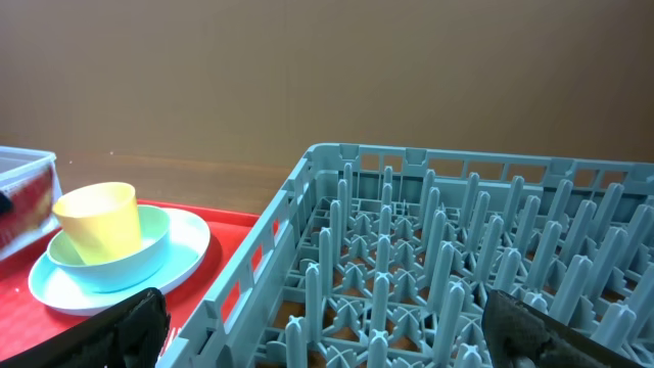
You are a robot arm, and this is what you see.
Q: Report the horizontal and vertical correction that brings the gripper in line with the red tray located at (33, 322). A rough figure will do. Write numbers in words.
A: eleven inches to the left / seven inches down
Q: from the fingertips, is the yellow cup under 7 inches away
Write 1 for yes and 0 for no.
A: 0
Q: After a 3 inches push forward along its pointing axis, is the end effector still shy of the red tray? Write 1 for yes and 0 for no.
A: 1
